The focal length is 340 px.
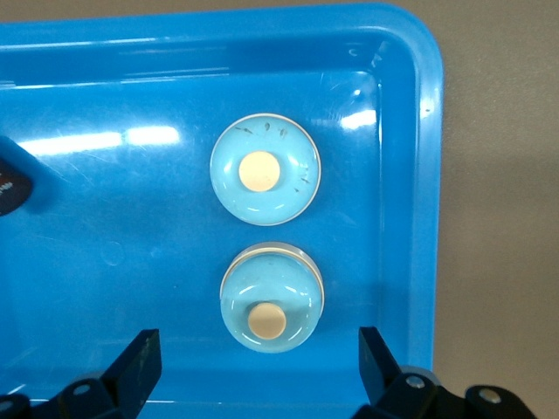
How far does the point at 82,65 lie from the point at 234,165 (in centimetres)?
10.8

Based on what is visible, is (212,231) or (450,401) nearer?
(450,401)

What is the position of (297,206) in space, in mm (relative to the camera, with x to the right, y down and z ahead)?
(8, -2, 178)

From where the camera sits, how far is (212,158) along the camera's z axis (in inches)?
7.12

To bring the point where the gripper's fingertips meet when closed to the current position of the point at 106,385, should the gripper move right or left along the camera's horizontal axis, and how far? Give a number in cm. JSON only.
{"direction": "left", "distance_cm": 4.7}

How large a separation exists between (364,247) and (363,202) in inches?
1.11

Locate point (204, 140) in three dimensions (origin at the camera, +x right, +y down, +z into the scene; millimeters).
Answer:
(-47, -43, 206)

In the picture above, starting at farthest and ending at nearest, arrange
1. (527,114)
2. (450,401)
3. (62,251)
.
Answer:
(62,251) > (527,114) > (450,401)

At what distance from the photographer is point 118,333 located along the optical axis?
22.9 cm

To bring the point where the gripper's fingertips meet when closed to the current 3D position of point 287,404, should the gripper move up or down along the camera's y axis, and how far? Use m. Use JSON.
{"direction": "down", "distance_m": 0.069}

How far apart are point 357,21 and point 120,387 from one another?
18.5 cm

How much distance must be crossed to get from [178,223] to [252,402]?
130 mm

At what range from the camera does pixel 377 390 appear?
118mm

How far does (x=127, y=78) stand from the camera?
0.202m

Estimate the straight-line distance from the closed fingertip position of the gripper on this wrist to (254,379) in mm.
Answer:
85

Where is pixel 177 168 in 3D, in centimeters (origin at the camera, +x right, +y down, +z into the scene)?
(-6.4, -2.6, 20.9)

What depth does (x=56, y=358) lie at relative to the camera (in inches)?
9.25

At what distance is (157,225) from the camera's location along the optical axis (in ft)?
0.707

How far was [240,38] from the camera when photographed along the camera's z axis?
6.65 inches

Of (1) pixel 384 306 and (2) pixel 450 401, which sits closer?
(2) pixel 450 401

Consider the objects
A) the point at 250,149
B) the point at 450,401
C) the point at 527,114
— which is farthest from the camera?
the point at 527,114

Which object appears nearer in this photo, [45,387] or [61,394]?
[61,394]

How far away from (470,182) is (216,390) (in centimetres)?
21.3

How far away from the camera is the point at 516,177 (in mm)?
200

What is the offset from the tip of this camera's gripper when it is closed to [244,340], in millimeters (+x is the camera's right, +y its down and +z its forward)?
(-10, 13, 26)

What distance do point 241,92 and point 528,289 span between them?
21.5 centimetres

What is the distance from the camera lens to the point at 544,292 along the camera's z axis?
0.688 feet
